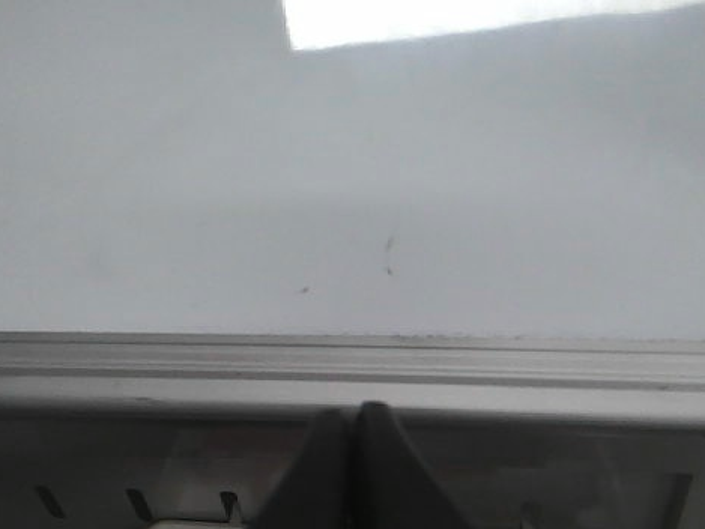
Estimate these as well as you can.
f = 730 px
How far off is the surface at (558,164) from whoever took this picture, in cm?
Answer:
about 19.0 centimeters
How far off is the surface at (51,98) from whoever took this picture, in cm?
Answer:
about 21.0 centimeters
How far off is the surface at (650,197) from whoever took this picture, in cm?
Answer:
about 18.7 centimeters
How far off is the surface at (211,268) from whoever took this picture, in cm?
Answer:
about 20.1 centimeters
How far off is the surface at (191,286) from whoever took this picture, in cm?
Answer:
about 20.2 centimeters
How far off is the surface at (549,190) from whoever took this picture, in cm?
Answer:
about 19.0 centimeters
